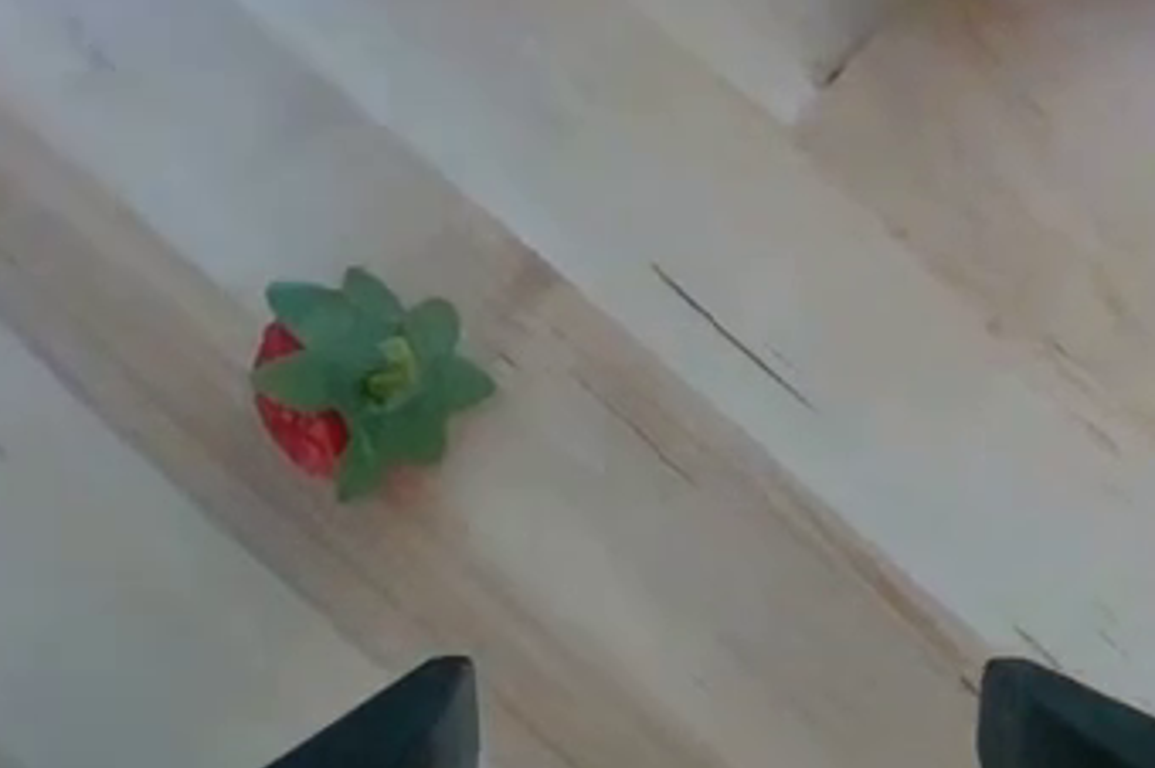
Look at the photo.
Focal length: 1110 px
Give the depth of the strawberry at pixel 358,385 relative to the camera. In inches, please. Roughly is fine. Roughly 7 in
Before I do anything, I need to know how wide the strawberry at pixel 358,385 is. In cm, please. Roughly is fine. Roughly 4 cm
